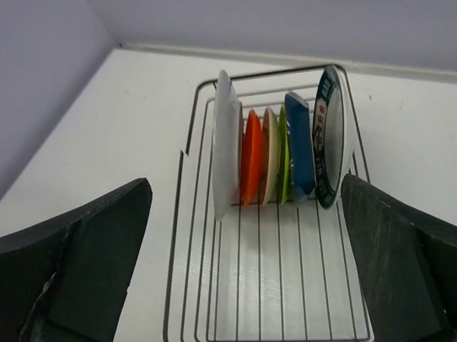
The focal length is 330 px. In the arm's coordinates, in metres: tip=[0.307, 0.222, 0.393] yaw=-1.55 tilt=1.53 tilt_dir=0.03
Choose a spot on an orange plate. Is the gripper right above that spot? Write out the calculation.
Orange plate: at (250, 165)
Where the gripper would land: (313, 322)
Offset right in the picture ≈ -0.053 m
Offset up in the picture ≈ 0.164 m
Picture right, in the arm's axes = (cos(yaw), sin(yaw)) = (cos(-1.55), sin(-1.55)) = (0.021, -1.000)
Picture up, in the arm's axes = (-sin(yaw), cos(yaw)) = (1.000, 0.021)
Move = offset right × picture right + offset up × picture up = -0.053 × (0.021, -1.000) + 0.164 × (1.000, 0.021) = (0.163, 0.056) m
New position = tip + move = (0.307, 0.222) + (0.163, 0.056) = (0.470, 0.278) m
Length of the move = √(0.163² + 0.056²) = 0.172 m
Lined up (within 0.02 m)? 0.172 ≥ 0.02, so no
